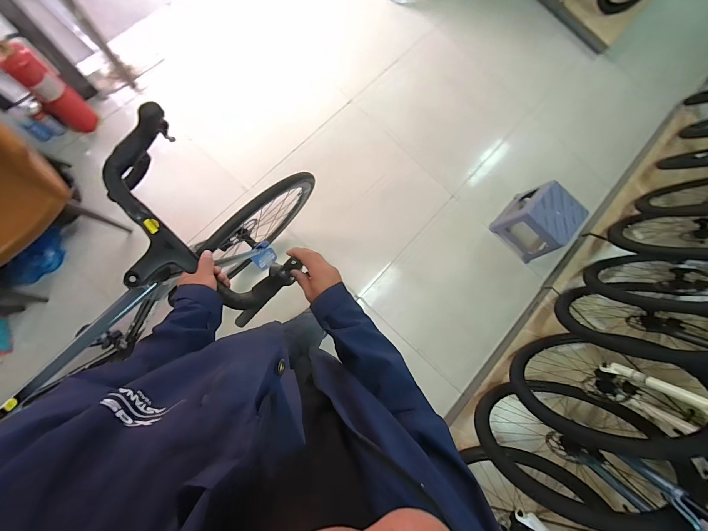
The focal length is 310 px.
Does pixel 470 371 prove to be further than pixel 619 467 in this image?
Yes

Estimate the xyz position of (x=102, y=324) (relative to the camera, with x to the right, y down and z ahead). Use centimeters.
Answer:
(-57.9, 13.7, 70.7)

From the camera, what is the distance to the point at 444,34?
1.790 metres

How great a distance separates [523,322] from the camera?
1.513 m

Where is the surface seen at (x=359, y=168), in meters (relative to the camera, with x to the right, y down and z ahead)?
(0.028, -0.528, 1.672)

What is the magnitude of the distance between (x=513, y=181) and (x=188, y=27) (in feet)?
6.200

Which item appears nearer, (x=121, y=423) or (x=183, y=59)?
(x=121, y=423)

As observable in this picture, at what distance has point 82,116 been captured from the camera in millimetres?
1343

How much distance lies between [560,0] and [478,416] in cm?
235.7

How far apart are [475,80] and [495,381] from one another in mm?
1664

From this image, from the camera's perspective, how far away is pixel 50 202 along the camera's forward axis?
38.66 inches

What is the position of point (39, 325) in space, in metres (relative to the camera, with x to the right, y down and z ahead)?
(-1.324, 0.253, 1.290)

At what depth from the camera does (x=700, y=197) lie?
140.1cm

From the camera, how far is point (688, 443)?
0.936m

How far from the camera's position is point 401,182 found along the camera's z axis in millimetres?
1684

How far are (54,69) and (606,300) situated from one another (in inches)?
98.89

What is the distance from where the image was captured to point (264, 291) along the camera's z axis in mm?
665

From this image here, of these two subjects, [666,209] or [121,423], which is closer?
[121,423]

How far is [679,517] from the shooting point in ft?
2.648

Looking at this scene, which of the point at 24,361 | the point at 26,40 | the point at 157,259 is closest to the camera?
the point at 157,259

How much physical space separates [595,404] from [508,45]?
1.958m

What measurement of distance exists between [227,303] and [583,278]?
62.93 inches

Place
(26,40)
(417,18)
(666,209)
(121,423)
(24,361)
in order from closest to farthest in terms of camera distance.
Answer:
(121,423) < (26,40) < (24,361) < (666,209) < (417,18)
